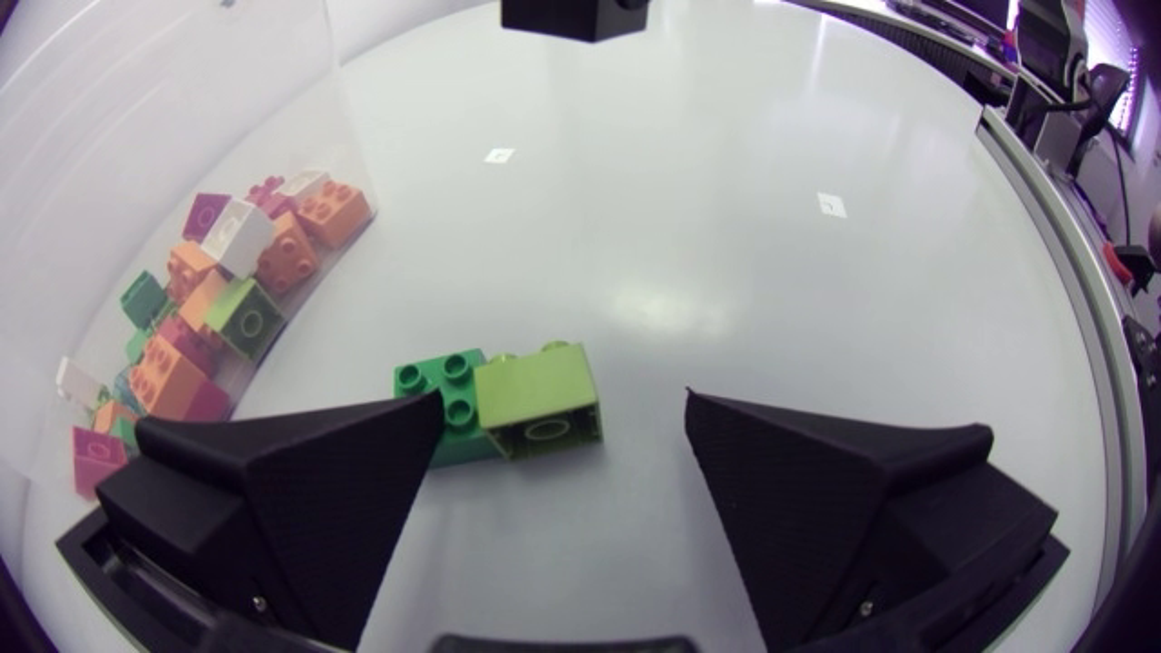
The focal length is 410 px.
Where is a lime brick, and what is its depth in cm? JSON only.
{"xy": [243, 318], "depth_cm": 14.3}
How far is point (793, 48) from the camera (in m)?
0.354
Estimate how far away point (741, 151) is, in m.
0.218
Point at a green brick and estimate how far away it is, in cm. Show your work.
Position in the image: (534, 389)
Edges: (480, 414), (594, 387)
Apparent span = √((594 - 480)² + (414 - 387)²) = 117 px
True span ≈ 3.0 cm
Distance = focal length · true span / apparent span = 410 · 3.0 / 117 = 10.5 cm
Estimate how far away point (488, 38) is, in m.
0.447
